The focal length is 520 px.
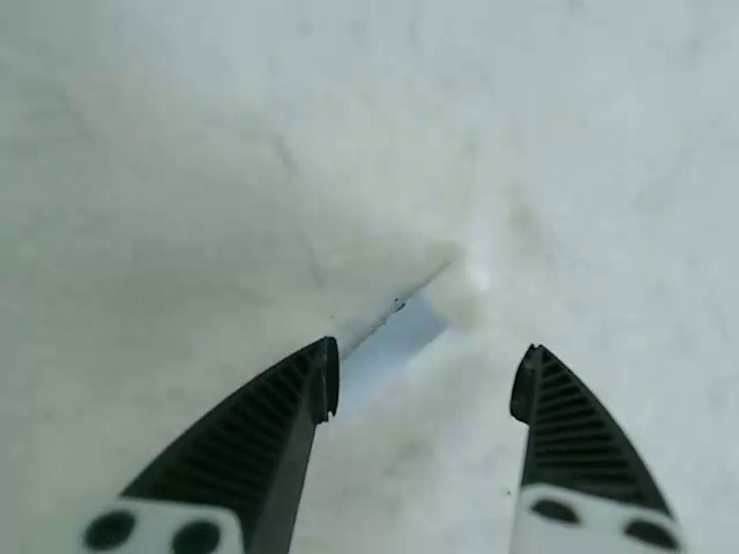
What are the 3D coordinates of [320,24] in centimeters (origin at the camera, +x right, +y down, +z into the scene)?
(-1.4, -5.7, 11.8)

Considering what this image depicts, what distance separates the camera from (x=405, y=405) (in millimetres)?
151

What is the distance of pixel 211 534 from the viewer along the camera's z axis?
7.3 centimetres

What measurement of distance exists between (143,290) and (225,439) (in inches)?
2.78

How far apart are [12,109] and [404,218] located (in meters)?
0.104

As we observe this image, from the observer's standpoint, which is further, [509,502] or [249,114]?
[509,502]

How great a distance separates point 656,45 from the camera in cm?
11.3

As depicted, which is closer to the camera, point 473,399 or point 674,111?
point 674,111

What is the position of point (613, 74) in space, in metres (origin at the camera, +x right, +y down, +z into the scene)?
(0.051, -0.045, 0.116)

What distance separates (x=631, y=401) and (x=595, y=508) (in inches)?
3.00

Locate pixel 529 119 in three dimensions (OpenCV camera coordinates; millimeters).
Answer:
(34, -37, 121)

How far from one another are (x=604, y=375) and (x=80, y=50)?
158 mm

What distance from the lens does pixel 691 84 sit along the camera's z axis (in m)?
0.115

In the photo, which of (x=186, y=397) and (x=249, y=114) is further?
(x=186, y=397)

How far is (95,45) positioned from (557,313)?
0.133m

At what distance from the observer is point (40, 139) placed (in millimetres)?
134

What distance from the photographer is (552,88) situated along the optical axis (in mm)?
118

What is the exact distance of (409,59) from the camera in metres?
0.119

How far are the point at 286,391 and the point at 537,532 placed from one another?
0.055 meters

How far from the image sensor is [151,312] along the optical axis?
0.148 meters

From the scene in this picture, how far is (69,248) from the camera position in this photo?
0.472ft
